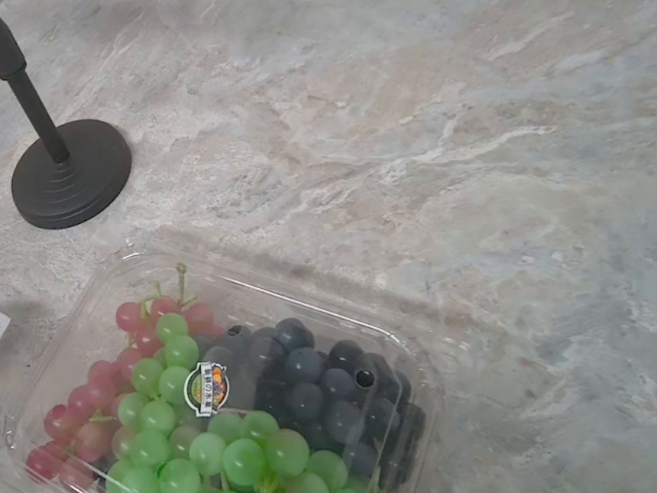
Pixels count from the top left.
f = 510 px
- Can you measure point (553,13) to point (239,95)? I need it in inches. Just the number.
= 10.3
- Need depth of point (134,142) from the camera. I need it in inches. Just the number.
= 17.9
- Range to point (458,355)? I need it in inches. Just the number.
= 13.4
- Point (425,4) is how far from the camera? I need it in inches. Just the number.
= 20.7
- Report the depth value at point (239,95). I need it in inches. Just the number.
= 18.8
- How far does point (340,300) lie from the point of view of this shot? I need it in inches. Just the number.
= 14.2
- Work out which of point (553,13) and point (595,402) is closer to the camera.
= point (595,402)
